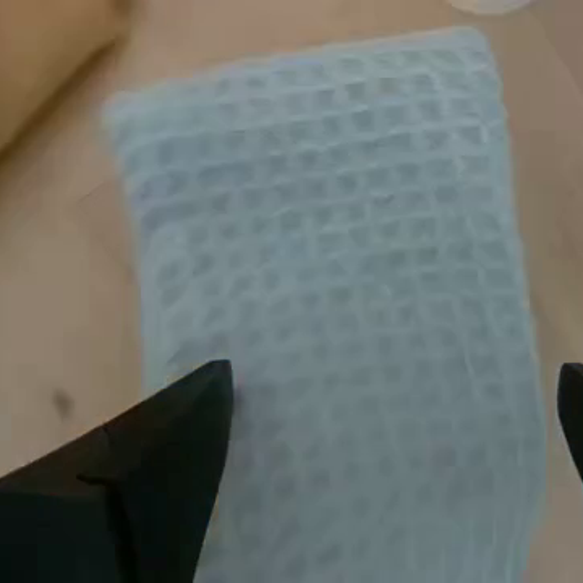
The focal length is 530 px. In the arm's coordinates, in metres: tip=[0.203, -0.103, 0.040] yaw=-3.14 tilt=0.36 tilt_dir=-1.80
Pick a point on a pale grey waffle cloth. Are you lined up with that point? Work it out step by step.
Pale grey waffle cloth: pixel (332, 308)
Where the gripper would land: (380, 363)
Error right in the image ≈ -0.013 m
Error up in the image ≈ 0.014 m
Image right, in the arm's axes = (cos(yaw), sin(yaw)) = (cos(-3.14), sin(-3.14)) = (-1.000, -0.002)
Image up, in the arm's axes = (-sin(yaw), cos(yaw)) = (0.002, -1.000)
Move = error right · image right + error up · image up = -0.013 · (-1.000, -0.002) + 0.014 · (0.002, -1.000) = (0.013, -0.014) m
New position = tip + move = (0.203, -0.103) + (0.013, -0.014) = (0.216, -0.117) m
Distance to move = √(0.013² + (-0.014)²) = 0.019 m
Lined up (within 0.02 m)? 0.019 < 0.02, so yes
